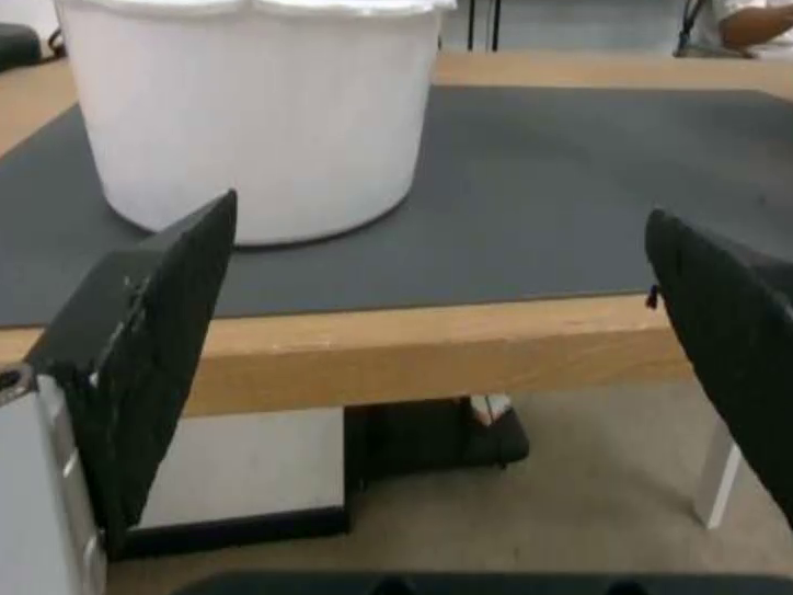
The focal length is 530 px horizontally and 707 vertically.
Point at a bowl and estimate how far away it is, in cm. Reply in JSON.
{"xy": [250, 102], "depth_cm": 23.6}
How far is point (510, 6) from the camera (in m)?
3.033
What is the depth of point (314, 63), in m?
0.237
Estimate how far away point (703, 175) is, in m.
0.401
